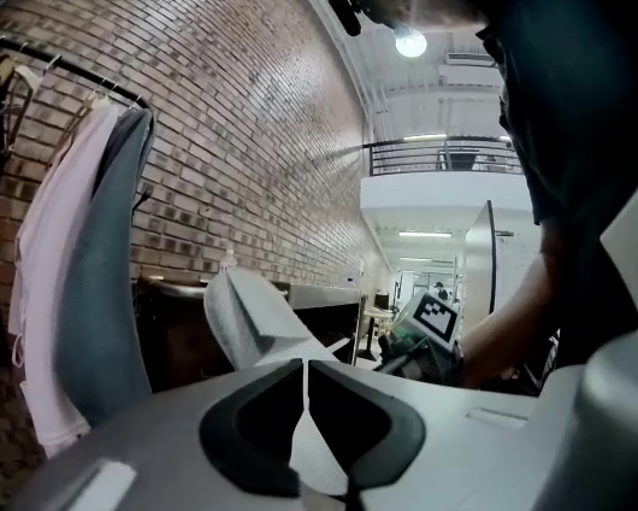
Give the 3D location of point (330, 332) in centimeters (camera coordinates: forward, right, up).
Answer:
(115.0, 8.2, -51.1)

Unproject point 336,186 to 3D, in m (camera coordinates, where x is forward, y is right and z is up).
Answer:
(2.171, 0.217, 0.846)

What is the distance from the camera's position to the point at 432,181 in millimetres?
2708

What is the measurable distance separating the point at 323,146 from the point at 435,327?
2.09 metres

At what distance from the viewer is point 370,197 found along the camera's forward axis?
314.2cm

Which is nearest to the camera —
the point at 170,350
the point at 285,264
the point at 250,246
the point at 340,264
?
the point at 170,350

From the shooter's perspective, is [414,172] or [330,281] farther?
[414,172]

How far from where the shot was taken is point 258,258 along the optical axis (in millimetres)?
1029

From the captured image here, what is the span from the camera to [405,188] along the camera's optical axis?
2899mm

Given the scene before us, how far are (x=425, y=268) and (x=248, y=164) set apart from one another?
545.3 cm

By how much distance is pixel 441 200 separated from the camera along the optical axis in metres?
2.62

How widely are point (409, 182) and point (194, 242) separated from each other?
3.24 m

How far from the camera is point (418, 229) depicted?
3920 mm

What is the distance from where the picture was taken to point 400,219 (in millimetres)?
3533

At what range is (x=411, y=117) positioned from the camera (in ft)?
12.44

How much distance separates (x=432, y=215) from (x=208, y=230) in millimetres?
3467

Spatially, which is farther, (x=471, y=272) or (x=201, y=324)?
(x=471, y=272)
